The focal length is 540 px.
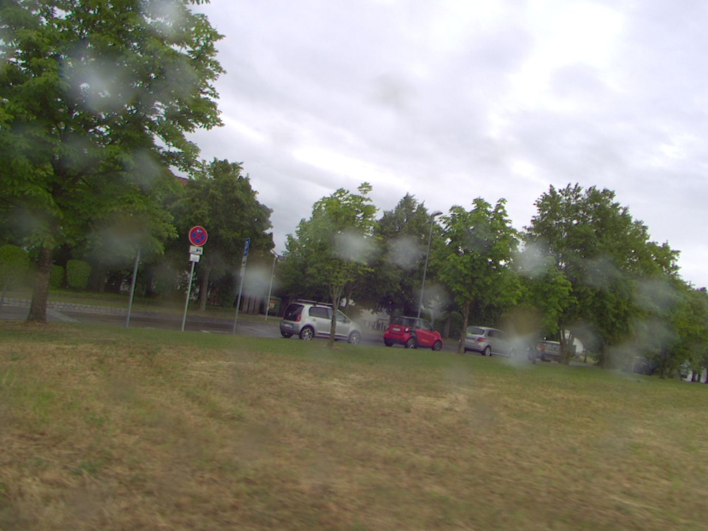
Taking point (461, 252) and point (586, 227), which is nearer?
point (461, 252)

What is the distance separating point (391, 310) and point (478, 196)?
19.7 m

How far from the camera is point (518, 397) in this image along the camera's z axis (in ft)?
37.9

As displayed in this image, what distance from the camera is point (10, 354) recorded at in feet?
27.9

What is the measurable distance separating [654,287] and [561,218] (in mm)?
7168

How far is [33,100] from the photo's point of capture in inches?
431

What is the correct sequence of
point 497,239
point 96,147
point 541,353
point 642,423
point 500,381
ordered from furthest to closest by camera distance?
point 541,353
point 497,239
point 500,381
point 96,147
point 642,423

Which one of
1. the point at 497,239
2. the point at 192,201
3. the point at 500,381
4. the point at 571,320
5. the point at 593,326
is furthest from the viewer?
the point at 593,326

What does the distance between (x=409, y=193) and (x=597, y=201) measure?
54.4ft

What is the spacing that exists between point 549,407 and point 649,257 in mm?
26344

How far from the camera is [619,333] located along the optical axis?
29.1 meters

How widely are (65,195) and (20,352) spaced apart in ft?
16.5

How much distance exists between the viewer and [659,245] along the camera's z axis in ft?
110

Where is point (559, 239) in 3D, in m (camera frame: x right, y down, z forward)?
(11.41, -1.37, 29.42)

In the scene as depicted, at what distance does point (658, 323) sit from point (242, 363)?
1144 inches

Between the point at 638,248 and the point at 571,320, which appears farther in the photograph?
the point at 638,248

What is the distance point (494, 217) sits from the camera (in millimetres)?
24374

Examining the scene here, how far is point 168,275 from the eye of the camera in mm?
30289

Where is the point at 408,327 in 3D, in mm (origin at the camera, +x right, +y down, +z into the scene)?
(2632, 2837, 25305)

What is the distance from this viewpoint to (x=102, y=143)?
12.3 m

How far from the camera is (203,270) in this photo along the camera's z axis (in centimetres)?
3181

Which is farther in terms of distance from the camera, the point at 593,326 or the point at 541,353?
the point at 541,353

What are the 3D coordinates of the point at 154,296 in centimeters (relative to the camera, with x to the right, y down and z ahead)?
(-1239, 192, 3439)
